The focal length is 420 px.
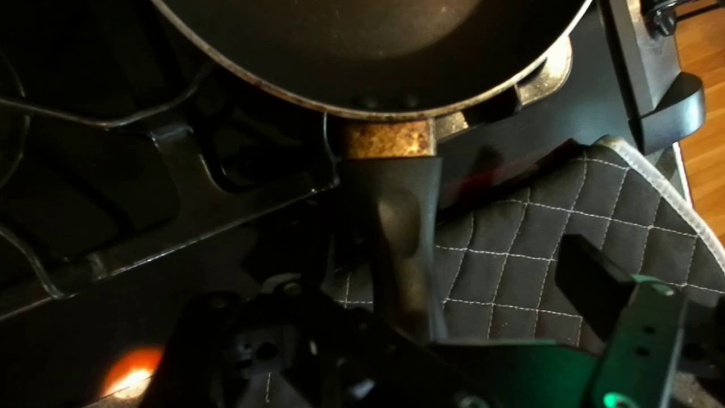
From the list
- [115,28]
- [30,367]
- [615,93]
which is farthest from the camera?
[615,93]

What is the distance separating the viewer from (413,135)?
167 mm

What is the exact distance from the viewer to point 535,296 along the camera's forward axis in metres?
0.279

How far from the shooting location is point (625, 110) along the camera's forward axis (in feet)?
0.944

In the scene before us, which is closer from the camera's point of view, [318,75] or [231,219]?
[318,75]

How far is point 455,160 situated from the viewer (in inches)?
10.47

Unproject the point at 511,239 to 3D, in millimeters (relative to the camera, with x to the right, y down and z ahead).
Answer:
(91, 21, 261)

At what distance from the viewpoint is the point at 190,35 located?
0.477ft

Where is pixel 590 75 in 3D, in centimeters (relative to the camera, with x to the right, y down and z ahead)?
(15.1, -8.7, 27.9)

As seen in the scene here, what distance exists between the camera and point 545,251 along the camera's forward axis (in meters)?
0.272

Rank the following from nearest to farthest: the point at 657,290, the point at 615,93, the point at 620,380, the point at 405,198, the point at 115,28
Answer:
the point at 620,380 → the point at 657,290 → the point at 405,198 → the point at 115,28 → the point at 615,93

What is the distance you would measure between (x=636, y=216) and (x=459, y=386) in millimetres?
271

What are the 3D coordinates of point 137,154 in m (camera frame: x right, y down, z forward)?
(-0.124, -0.028, 0.226)

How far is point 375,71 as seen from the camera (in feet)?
0.610

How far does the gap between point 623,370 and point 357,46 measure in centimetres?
16.2

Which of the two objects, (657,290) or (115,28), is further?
(115,28)

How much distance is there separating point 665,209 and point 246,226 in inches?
11.03

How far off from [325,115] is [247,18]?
5.1 centimetres

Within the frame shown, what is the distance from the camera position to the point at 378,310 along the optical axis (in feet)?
0.534

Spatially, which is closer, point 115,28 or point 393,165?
point 393,165

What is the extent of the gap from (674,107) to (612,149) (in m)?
0.079

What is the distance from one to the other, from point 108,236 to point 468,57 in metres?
0.210

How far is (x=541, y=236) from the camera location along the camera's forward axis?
0.267 m
